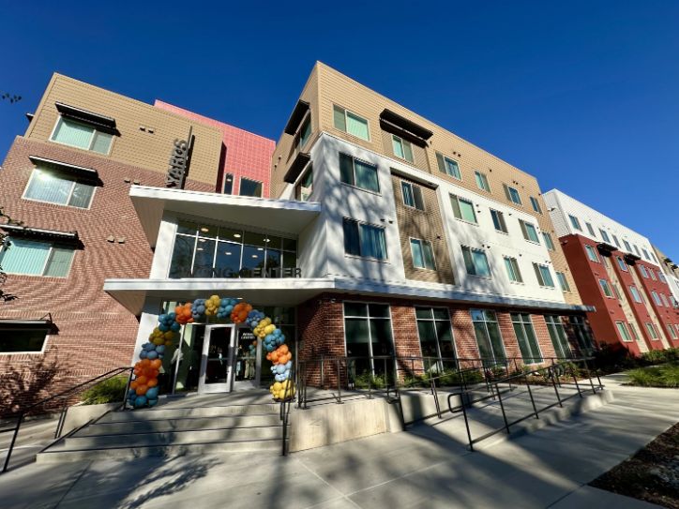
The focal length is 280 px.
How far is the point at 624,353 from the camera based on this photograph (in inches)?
863

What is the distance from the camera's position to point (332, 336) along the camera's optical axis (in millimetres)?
10376

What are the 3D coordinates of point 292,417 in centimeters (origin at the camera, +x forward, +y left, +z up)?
(588, 100, -344)

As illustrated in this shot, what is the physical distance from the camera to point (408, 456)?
507 centimetres

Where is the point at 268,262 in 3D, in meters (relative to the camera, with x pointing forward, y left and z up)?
(13.09, 3.32, -0.39)

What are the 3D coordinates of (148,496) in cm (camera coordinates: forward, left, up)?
(408, 279, -353)

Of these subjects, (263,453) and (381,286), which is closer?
(263,453)

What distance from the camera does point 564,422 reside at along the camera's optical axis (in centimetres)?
674

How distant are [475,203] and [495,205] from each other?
8.14 ft

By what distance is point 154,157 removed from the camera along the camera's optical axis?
17213mm

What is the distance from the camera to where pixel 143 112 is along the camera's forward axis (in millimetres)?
17819

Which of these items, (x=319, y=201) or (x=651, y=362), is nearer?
(x=319, y=201)

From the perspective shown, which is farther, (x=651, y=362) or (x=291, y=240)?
(x=651, y=362)

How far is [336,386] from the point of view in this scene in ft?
32.6

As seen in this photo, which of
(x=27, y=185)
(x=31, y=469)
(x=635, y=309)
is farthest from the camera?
(x=635, y=309)

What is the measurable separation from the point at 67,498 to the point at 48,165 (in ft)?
54.7

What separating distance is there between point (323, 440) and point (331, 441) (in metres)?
0.20

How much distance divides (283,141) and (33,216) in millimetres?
14167

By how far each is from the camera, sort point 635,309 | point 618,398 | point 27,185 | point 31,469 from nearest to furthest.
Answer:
point 31,469
point 618,398
point 27,185
point 635,309

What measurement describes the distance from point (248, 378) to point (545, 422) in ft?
31.2

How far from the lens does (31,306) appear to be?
12027mm

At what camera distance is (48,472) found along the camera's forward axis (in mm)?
5099

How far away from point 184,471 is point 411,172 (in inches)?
618
